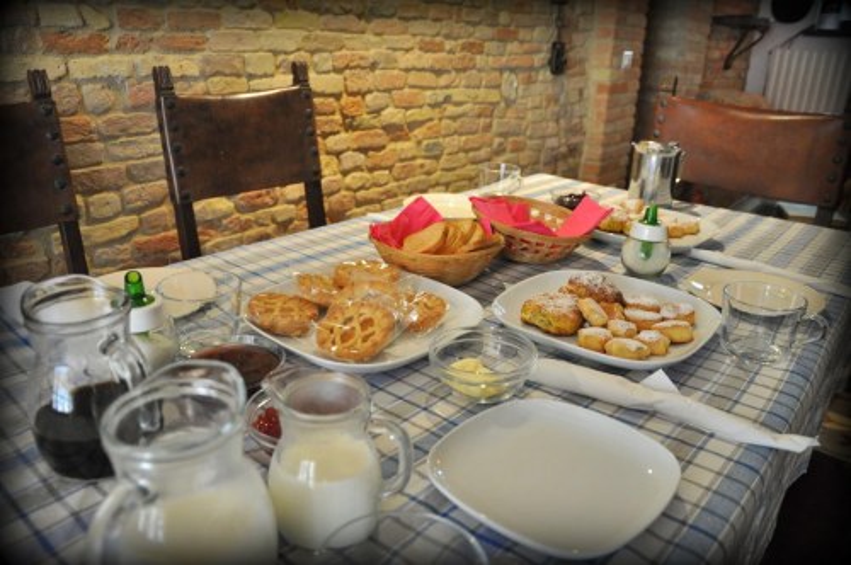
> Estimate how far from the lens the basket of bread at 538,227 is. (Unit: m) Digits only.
1.34
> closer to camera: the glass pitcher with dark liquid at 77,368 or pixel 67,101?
glass pitcher with dark liquid at 77,368
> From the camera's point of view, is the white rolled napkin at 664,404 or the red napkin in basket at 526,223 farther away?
red napkin in basket
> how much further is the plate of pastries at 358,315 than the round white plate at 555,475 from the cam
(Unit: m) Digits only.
0.18
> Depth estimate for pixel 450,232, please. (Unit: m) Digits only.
1.27
